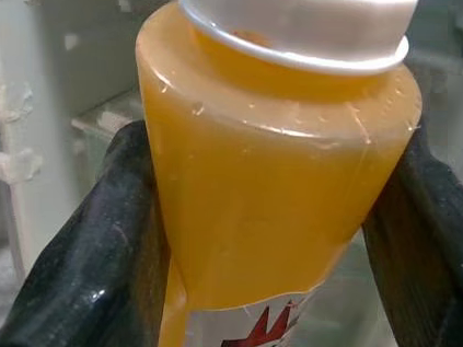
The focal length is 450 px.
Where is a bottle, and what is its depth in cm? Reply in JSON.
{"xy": [282, 105], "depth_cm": 5.9}
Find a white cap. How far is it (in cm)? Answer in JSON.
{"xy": [333, 13], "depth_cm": 5.5}
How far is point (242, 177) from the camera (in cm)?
6.1
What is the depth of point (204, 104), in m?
0.058
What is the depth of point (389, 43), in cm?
6.2
